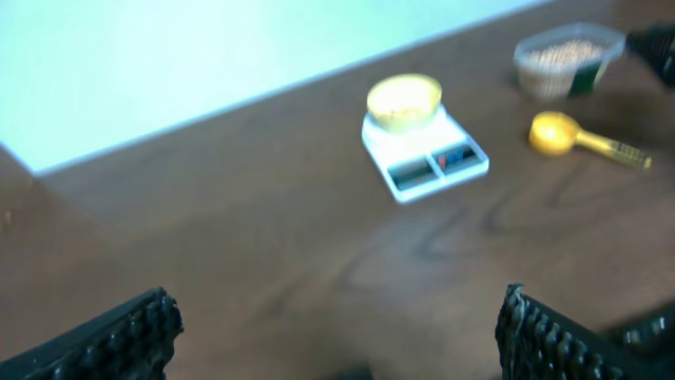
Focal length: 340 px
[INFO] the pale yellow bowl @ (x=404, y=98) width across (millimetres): 116
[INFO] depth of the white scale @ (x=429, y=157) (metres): 0.535
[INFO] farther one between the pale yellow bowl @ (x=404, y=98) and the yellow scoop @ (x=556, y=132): pale yellow bowl
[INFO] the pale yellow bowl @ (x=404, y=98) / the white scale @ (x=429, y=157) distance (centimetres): 12.7
